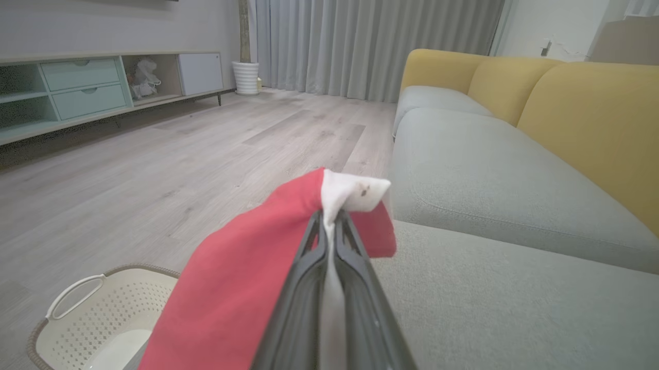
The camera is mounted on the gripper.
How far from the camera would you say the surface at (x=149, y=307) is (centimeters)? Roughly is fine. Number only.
60
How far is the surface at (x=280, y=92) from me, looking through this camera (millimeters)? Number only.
3510
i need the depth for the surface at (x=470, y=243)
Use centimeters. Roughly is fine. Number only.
37
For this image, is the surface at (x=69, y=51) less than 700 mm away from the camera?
No
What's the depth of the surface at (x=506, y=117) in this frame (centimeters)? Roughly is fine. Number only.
144
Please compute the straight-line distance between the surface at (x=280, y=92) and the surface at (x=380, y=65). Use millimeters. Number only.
1416
